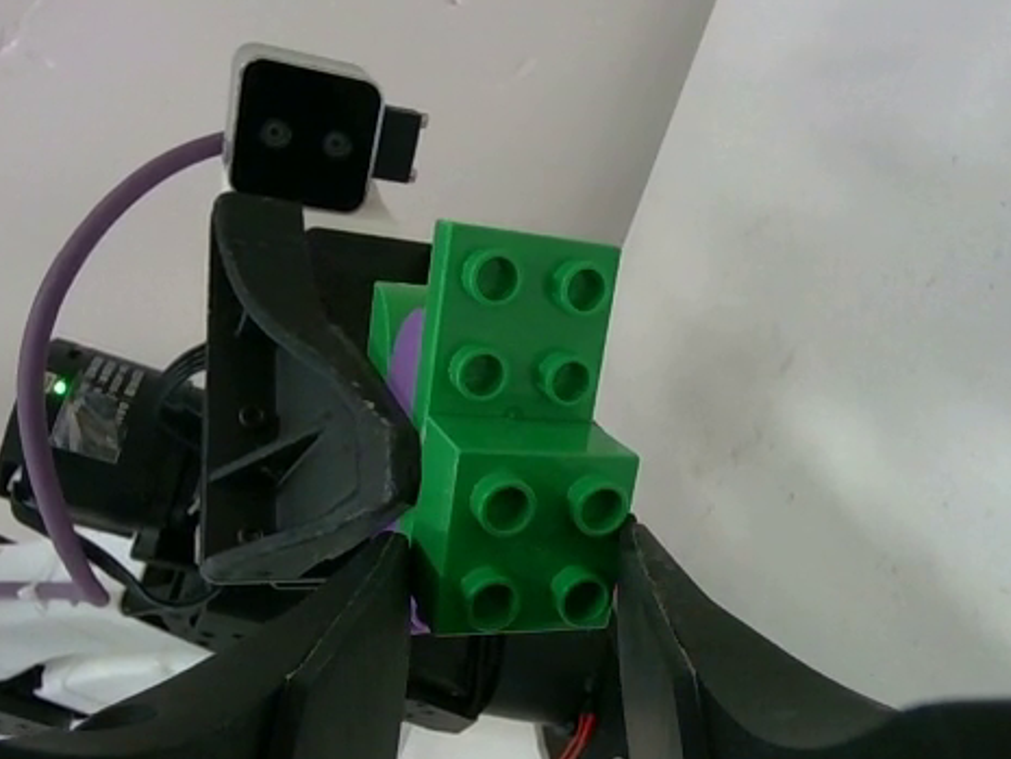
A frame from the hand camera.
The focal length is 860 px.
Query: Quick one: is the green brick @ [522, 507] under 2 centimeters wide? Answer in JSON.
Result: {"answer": false}
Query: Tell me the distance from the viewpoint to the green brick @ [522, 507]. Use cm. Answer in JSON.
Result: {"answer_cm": 13.5}
